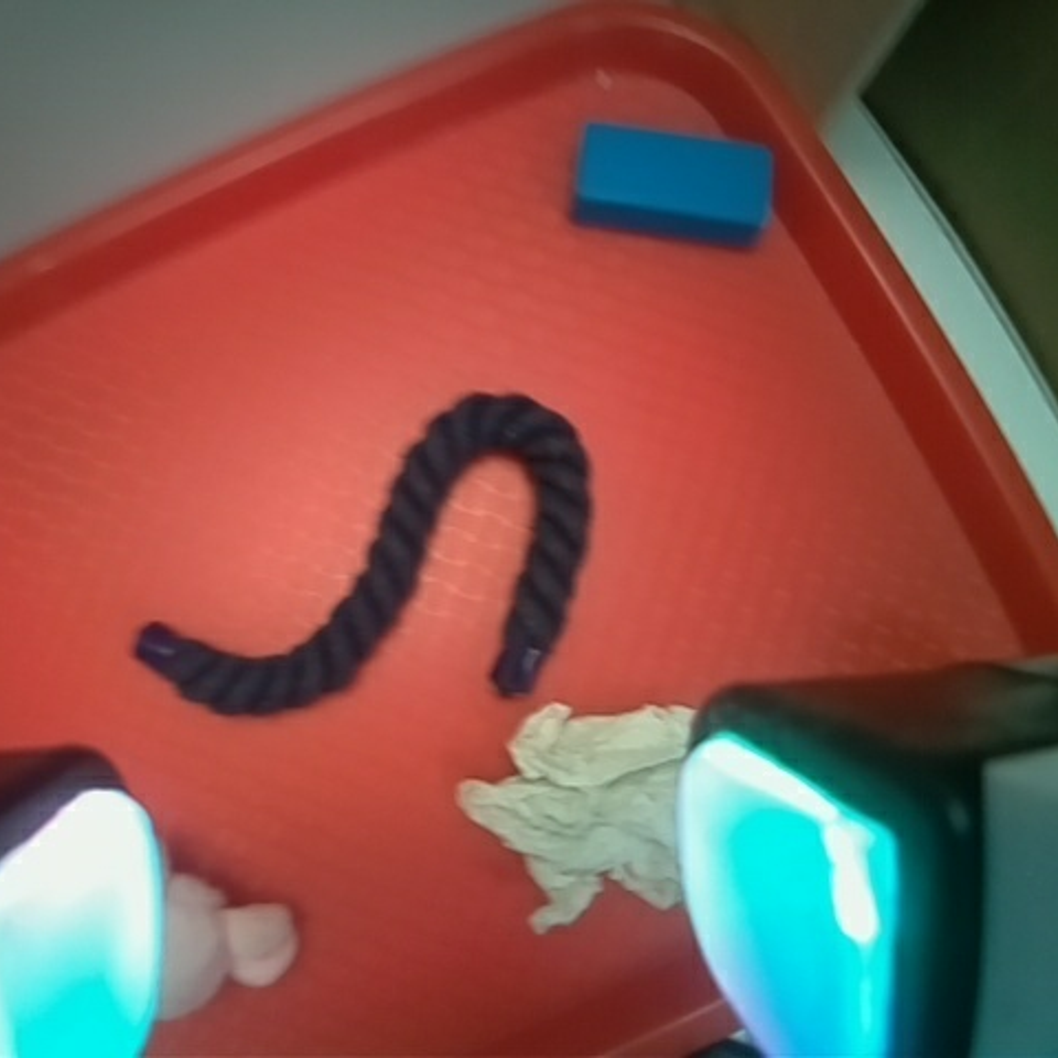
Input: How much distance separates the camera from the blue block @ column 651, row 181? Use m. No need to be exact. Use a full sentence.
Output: The blue block @ column 651, row 181 has a depth from the camera of 0.22 meters.
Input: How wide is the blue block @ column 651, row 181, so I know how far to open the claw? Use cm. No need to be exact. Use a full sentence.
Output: The breadth of the blue block @ column 651, row 181 is about 3 centimeters.
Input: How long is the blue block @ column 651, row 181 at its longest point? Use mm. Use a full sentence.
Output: Measured end to end, the blue block @ column 651, row 181 is approximately 61 millimeters.
